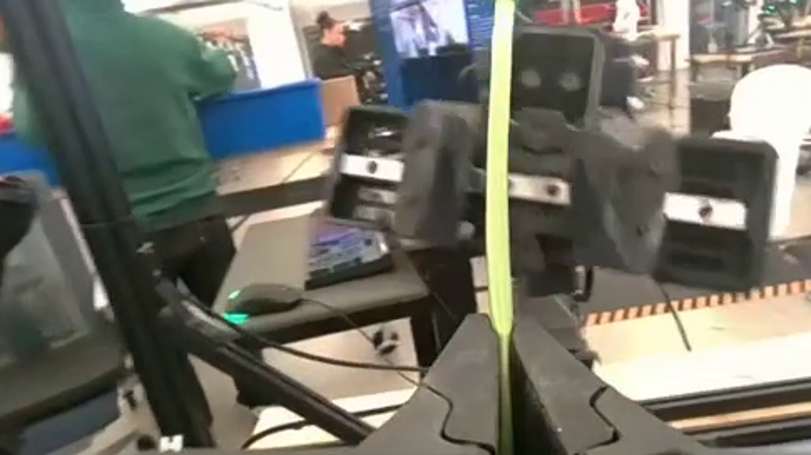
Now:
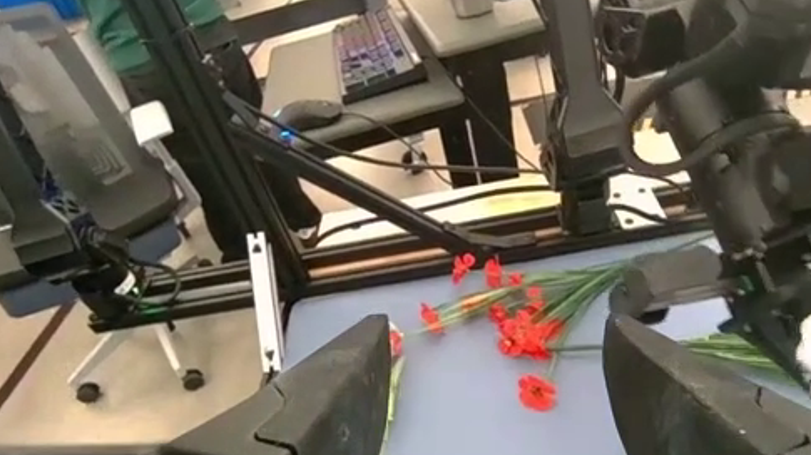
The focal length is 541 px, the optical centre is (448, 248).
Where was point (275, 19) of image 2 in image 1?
[266, 195]
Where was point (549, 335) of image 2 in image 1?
out of view
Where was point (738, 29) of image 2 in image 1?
moved
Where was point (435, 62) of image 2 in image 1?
[402, 254]
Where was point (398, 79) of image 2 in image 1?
[364, 268]
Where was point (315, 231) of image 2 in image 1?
[249, 430]
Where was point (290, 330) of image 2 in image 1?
out of view
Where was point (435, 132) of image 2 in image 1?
[404, 322]
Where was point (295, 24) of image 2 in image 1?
[284, 201]
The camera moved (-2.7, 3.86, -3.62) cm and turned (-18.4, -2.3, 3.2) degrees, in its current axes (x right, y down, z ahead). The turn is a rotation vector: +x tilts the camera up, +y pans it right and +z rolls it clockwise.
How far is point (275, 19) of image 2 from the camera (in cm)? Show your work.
Match in image 1: (266, 195)
Lens distortion: small
Without the rotation = (266, 195) rotated by (18.4, 2.3, -3.2) degrees = (268, 20)
Disparity in x = 268 − 275 = -7 px, too small to triangulate
Depth ≈ 233.8 cm
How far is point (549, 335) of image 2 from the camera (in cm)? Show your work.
Match in image 1: out of view, so can't triangulate
Depth ≈ 53.2 cm
